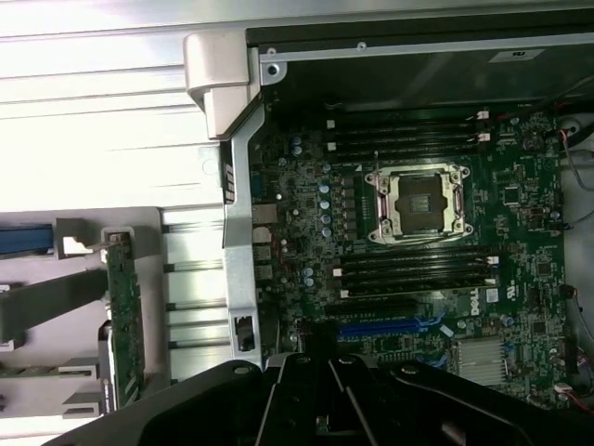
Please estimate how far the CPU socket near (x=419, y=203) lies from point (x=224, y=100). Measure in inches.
8.7 inches
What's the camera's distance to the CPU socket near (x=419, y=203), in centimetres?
35.0 centimetres
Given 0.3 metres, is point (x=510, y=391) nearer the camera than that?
Nope
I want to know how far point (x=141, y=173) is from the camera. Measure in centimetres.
36.6 centimetres
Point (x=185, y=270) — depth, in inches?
14.6 inches
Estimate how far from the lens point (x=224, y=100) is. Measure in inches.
8.0 inches
